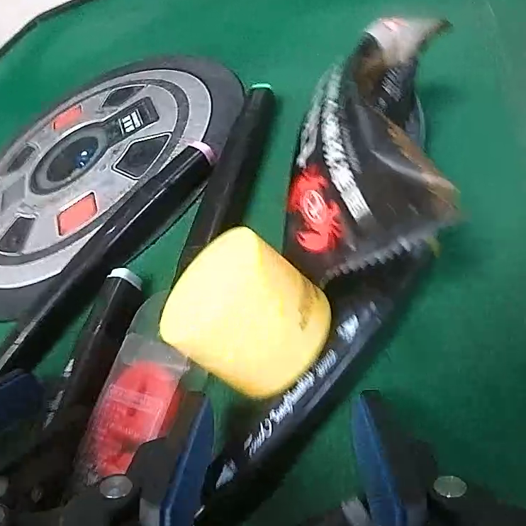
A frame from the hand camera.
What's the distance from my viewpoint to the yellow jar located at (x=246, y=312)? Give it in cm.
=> 11.3 cm
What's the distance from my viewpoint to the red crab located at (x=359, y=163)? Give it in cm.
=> 11.4 cm
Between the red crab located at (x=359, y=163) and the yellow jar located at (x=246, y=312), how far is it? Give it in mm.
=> 50 mm
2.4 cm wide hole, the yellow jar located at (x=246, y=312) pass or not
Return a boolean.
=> false
